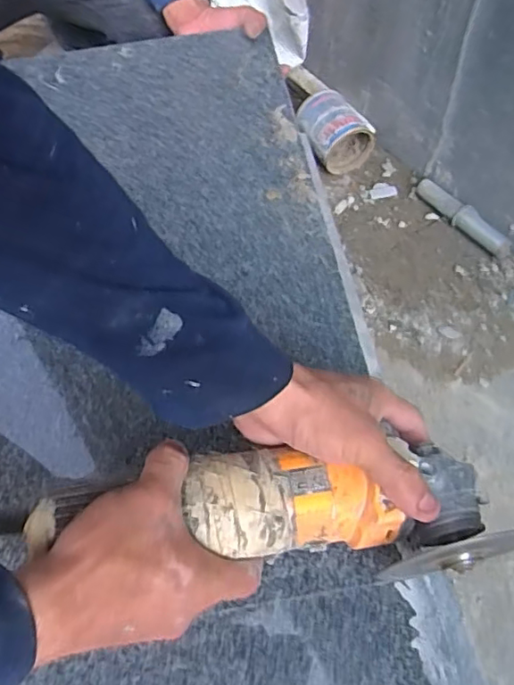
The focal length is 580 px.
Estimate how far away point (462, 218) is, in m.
0.980
